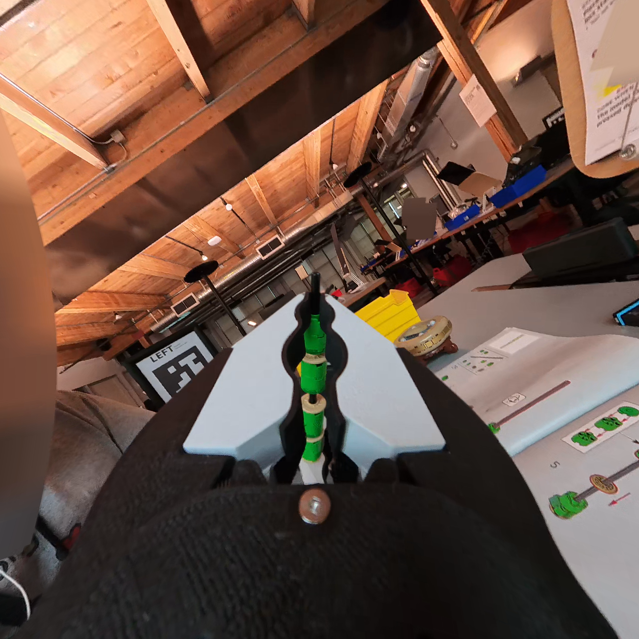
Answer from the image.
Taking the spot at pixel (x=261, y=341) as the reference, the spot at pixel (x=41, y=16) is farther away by 1.67m.
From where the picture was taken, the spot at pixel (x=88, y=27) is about 1.95m away.
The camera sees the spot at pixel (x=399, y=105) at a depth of 4.36m.
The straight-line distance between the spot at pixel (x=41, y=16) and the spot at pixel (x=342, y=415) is 3.22m.
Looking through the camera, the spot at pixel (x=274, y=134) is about 2.80m away.
